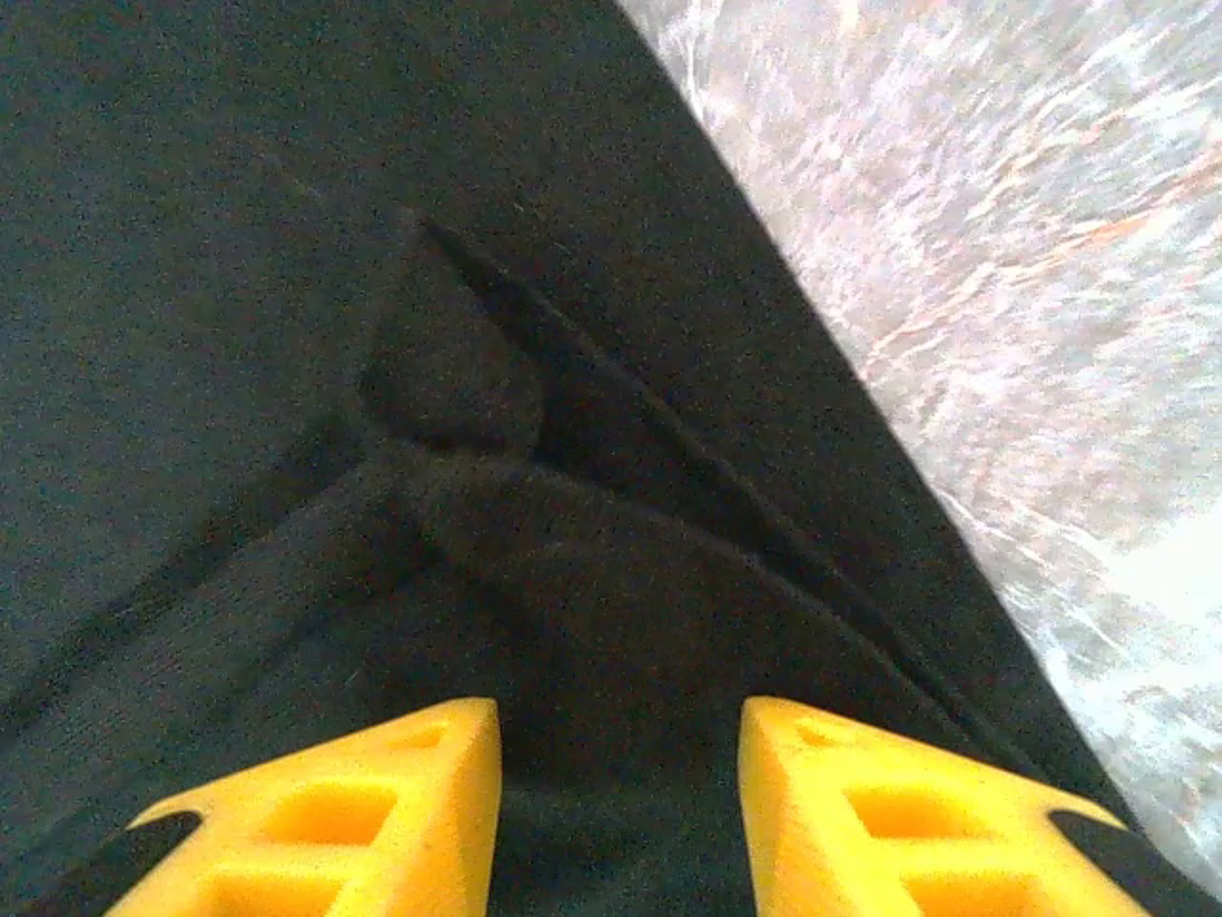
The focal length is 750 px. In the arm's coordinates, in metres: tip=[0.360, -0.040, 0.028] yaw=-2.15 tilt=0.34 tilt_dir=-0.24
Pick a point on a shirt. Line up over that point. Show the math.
Shirt: at (287, 287)
Going straight down, the gripper lands at: (628, 705)
Offset right in the picture ≈ -0.045 m
Offset up in the picture ≈ 0.056 m
Picture right, in the arm's axes = (cos(yaw), sin(yaw)) = (cos(-2.15), sin(-2.15)) = (-0.547, -0.837)
Picture up, in the arm's axes = (-sin(yaw), cos(yaw)) = (0.837, -0.547)
Move = offset right * picture right + offset up * picture up = -0.045 * (-0.547, -0.837) + 0.056 * (0.837, -0.547) = (0.071, 0.007) m
Target = tip + move = (0.360, -0.040) + (0.071, 0.007) = (0.431, -0.033) m
Length of the move = sqrt(0.071^2 + 0.007^2) = 0.071 m
Lined up before the move (within 0.02 m)? 0.071 >= 0.02, so no
